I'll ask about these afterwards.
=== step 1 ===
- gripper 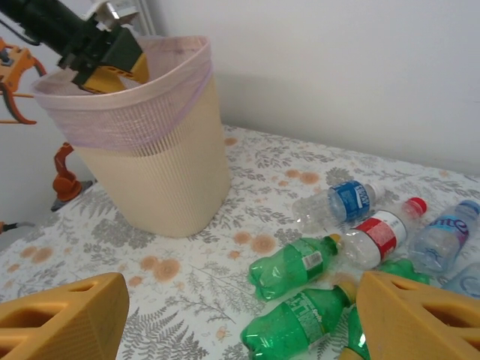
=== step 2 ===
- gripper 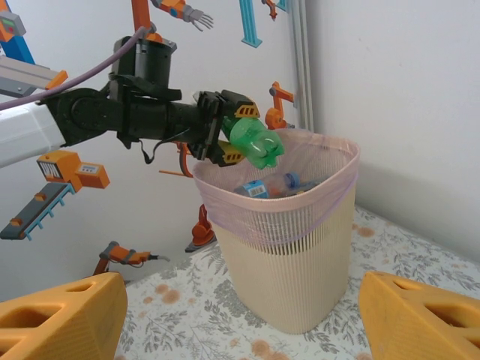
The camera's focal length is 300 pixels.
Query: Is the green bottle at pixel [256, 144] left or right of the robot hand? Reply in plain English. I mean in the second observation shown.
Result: Right for the green bottle at pixel [256, 144].
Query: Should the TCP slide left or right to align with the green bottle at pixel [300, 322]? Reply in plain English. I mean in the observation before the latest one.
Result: right
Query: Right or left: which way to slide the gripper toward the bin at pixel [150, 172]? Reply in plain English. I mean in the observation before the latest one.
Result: From what I can see, left.
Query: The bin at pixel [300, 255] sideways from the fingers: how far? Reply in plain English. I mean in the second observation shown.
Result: Maybe 8.7 cm to the right.
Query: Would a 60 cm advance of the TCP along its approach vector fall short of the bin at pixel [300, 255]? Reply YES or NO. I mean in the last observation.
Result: NO.
